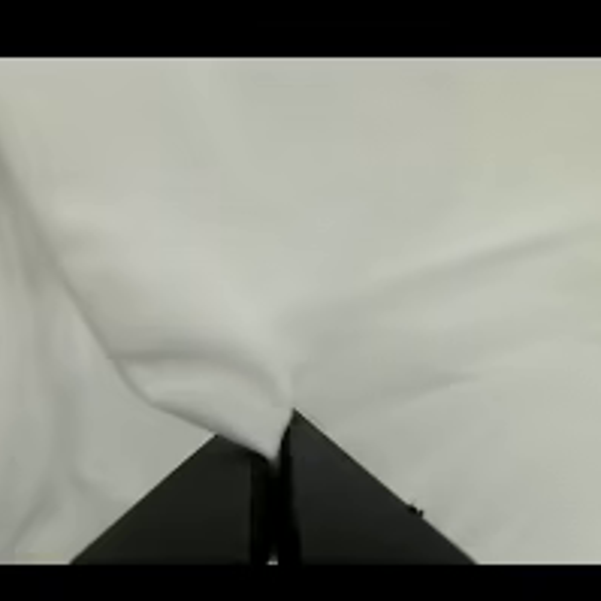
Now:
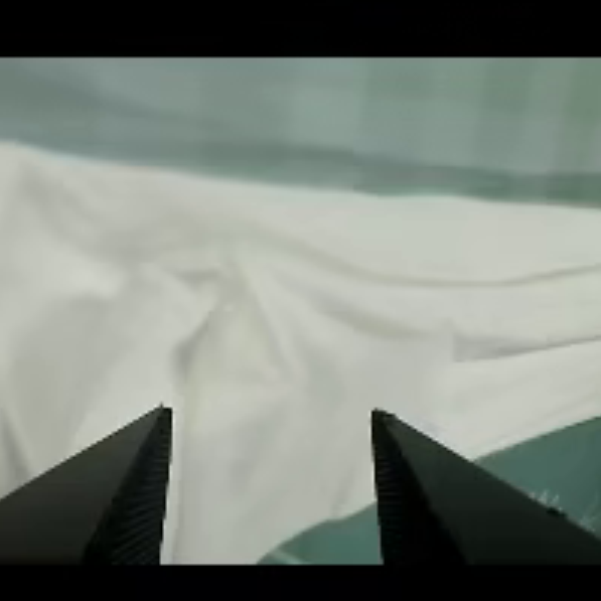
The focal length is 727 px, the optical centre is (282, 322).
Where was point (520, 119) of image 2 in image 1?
out of view
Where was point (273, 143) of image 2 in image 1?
out of view
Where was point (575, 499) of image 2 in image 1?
out of view
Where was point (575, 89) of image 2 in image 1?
out of view
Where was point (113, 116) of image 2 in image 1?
out of view
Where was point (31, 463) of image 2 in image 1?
[77, 352]
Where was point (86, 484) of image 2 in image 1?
on the gripper
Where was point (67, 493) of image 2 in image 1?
on the gripper
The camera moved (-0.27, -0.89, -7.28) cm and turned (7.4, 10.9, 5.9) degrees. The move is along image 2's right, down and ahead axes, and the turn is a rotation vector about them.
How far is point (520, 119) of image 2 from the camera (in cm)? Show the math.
Match in image 1: out of view, so can't triangulate
Estimated depth ≈ 36.7 cm
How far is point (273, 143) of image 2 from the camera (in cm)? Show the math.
Match in image 1: out of view, so can't triangulate
Estimated depth ≈ 27.7 cm
